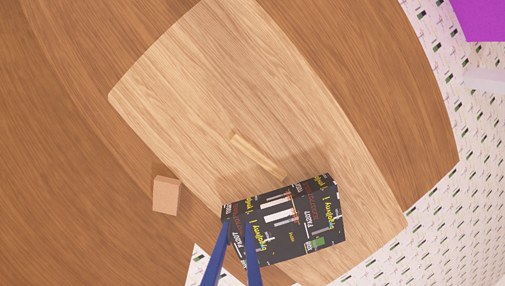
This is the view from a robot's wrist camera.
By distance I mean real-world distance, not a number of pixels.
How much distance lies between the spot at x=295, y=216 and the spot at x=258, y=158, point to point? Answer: 112 mm.
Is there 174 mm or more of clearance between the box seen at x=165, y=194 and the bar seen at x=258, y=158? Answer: No.
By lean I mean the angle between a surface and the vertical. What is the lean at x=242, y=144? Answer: 89°.
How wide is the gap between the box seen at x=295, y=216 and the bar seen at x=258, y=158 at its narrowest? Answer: 16 mm.
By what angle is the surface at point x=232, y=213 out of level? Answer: 89°.
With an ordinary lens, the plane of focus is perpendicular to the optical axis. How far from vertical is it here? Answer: 73°.
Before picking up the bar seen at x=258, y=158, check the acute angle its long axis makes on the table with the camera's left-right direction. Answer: 40°.
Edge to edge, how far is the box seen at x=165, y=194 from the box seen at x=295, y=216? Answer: 76 mm.
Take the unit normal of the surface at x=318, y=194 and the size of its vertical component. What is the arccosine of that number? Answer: 1°.
